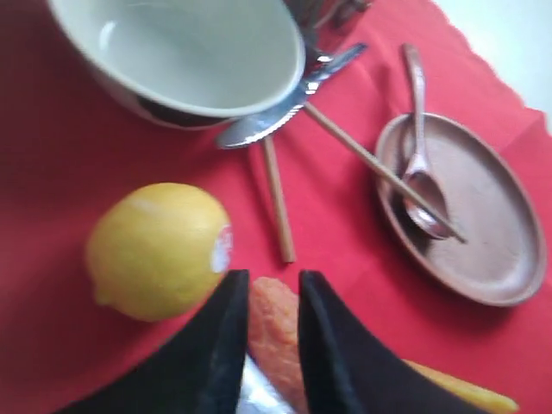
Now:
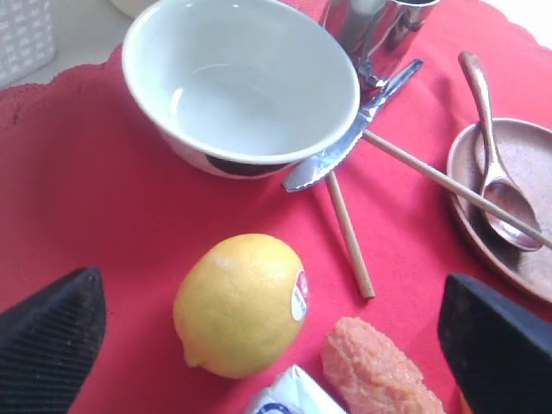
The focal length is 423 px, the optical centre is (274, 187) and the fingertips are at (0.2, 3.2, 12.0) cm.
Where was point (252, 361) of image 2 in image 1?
[165, 307]
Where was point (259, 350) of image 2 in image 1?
[173, 296]
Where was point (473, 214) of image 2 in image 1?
[394, 198]
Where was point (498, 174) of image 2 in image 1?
[421, 165]
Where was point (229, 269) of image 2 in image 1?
[149, 214]
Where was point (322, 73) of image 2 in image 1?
[267, 35]
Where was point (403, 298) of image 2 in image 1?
[320, 267]
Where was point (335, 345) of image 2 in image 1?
[251, 301]
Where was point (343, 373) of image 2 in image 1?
[255, 329]
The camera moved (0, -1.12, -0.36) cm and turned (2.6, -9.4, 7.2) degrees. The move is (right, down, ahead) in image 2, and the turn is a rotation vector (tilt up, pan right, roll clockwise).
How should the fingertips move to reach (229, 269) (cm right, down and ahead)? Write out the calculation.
Same point in image 1: (149, 214)
Lens distortion: small
Corrected for the turn = (149, 214) rotated by (-2.6, 9.4, -7.2) degrees = (226, 243)
Parallax in y = 243 − 269 = -26 px
Pixels from centre = 243 − 187 = 56 px
Depth = (focal length × move down − pixels from centre × move ahead) / parallax = (423 × (-1.12) − 56 × (-0.36)) / (-26) = (-473.76 − (-20.16)) / (-26) = -453.6 / (-26) = 17.4 cm
Right of the camera = (x − centre x) × depth / focal length = (229 − 274) × 17.4 / 423 = -1.9 cm
Down from the camera = (y − centre y) × depth / focal length = (269 − 187) × 17.4 / 423 = 3.4 cm
Offset = (right, down, depth) − fingertips = (-1.9, 3.4, 17.4) − (0.2, 3.2, 12.0) = (-2.1, 0.2, 5.4) cm
Between the fingers? no
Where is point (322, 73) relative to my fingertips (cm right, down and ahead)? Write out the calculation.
Same point in image 1: (267, 35)
Lens distortion: small
Corrected for the turn = (267, 35) rotated by (-2.6, 9.4, -7.2) degrees = (318, 53)
Parallax in y = 53 − 73 = -20 px
Pixels from centre = 53 − 187 = -134 px
Depth = (focal length × move down − pixels from centre × move ahead) / parallax = (423 × (-1.12) − (-134) × (-0.36)) / (-20) = (-473.76 − 48.24) / (-20) = -522 / (-20) = 26.1 cm
Right of the camera = (x − centre x) × depth / focal length = (322 − 274) × 26.1 / 423 = 3.0 cm
Down from the camera = (y − centre y) × depth / focal length = (73 − 187) × 26.1 / 423 = -7.0 cm
Offset = (right, down, depth) − fingertips = (3.0, -7.0, 26.1) − (0.2, 3.2, 12.0) = (2.8, -10.2, 14.1) cm
Between the fingers? no
